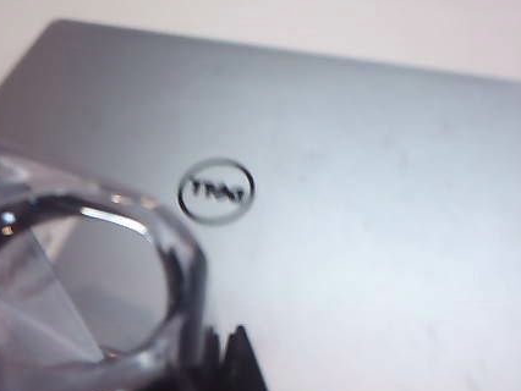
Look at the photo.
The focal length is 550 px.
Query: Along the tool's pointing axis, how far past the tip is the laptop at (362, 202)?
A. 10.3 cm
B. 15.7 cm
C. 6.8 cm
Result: B.
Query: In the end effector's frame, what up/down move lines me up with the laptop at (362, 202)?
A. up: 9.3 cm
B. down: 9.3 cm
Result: B.
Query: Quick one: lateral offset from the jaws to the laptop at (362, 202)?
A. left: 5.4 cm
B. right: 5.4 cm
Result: B.
